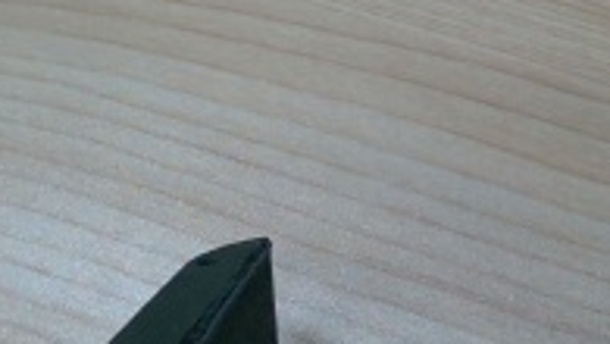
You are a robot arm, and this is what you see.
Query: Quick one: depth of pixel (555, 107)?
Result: Depth: 12.7 centimeters.
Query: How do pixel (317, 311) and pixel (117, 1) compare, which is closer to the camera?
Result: Pixel (317, 311) is in front.
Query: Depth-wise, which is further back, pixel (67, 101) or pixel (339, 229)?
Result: Pixel (67, 101) is the farther one.
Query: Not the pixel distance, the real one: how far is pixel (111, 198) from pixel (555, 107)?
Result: About 8.4 centimeters, straight-line.
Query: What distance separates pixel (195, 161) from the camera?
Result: I'd estimate 13.4 centimeters.
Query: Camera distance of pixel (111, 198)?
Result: Looks like 13.2 centimeters.
